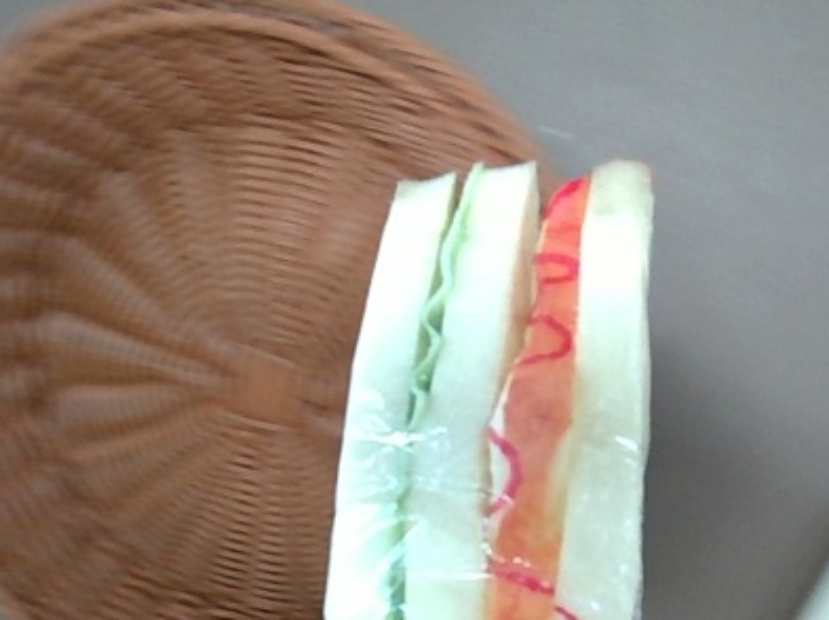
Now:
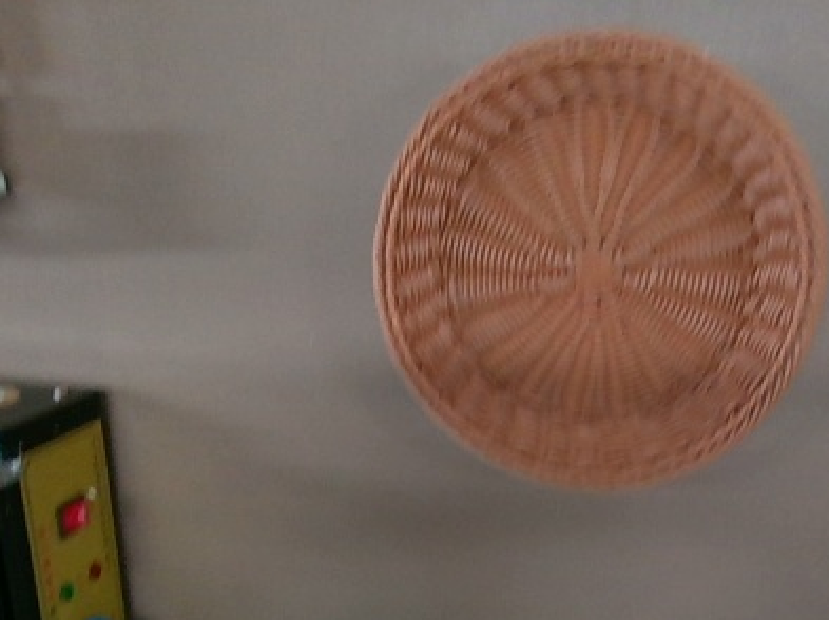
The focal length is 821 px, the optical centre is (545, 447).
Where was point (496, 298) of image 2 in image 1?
[112, 365]
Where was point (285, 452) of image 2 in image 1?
out of view
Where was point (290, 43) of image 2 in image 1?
out of view
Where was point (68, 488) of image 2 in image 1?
out of view
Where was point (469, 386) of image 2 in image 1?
[17, 483]
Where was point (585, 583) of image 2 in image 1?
out of view
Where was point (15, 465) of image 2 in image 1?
out of view
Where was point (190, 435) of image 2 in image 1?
out of view
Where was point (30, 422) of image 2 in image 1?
out of view
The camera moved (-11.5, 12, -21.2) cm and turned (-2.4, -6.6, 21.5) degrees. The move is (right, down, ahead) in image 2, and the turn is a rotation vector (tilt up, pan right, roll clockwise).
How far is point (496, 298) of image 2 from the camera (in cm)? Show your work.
Match in image 1: (112, 365)
Lens distortion: small
Without the rotation = (112, 365) rotated by (2.4, 6.6, -21.5) degrees = (218, 475)
Shift in x = 218 - 496 = -278 px
Pixels from centre = 218 - 545 = -327 px
Depth = (focal length * move right - pixels from centre * move ahead) / shift = (821 * (-11.5) - (-327) * (-21.2)) / (-278) = (-9441.5 - 6932.4) / (-278) = -16373.9 / (-278) = 58.9 cm
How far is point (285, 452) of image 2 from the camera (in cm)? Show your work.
Match in image 1: out of view, so can't triangulate
Depth ~ 64.9 cm
